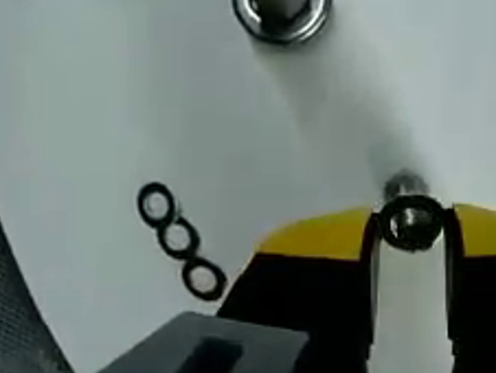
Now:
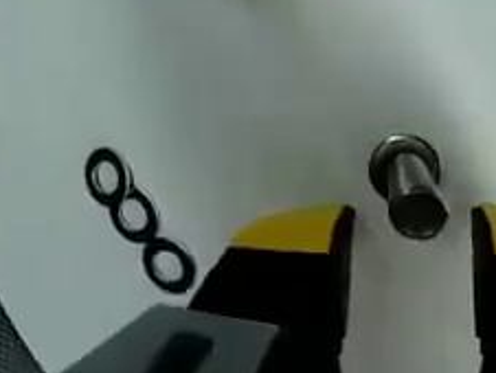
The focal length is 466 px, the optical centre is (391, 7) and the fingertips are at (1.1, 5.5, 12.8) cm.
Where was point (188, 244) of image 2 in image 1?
[222, 264]
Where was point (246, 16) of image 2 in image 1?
[287, 96]
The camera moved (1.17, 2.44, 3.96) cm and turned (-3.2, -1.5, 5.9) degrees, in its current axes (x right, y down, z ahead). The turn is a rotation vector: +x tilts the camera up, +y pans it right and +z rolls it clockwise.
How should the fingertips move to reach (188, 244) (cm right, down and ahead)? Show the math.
In image 1: (222, 264)
Lens distortion: too large to triangulate
Depth: about 12.1 cm
Right of the camera: about -6.3 cm
Down from the camera: about 7.4 cm
Offset = (right, down, depth) - fingertips = (-6.3, 7.4, 12.1) - (1.1, 5.5, 12.8) = (-7.4, 1.9, -0.7) cm
Between the fingers? no
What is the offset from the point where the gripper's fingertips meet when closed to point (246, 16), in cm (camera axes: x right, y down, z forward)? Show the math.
In image 1: (287, 96)
Lens distortion: small
Without the rotation = (287, 96) rotated by (3.2, 1.5, -5.9) degrees = (309, 78)
Disparity in x = 309 - 246 = 63 px
Pixels from centre = 309 - 391 = -82 px
Depth = (focal length * move right - pixels from centre * move ahead) / disparity = (466 * 1.17 - (-82) * 3.96) / 63 = (545.22 - (-324.72)) / 63 = 869.94 / 63 = 13.8 cm
Right of the camera = (x - centre x) * depth / focal length = (246 - 391) * 13.8 / 466 = -4.3 cm
Down from the camera = (y - centre y) * depth / focal length = (16 - 7) * 13.8 / 466 = 0.3 cm
Offset = (right, down, depth) - fingertips = (-4.3, 0.3, 13.8) - (1.1, 5.5, 12.8) = (-5.4, -5.2, 1.0) cm
Between the fingers? no
